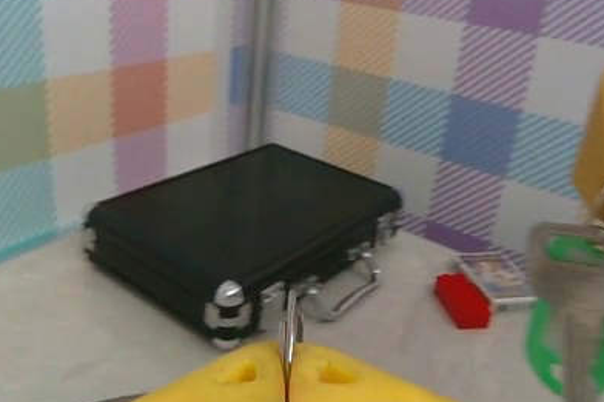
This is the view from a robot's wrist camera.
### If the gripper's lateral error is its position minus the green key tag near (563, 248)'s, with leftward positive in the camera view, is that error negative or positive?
Positive

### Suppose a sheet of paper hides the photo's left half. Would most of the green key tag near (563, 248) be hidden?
No

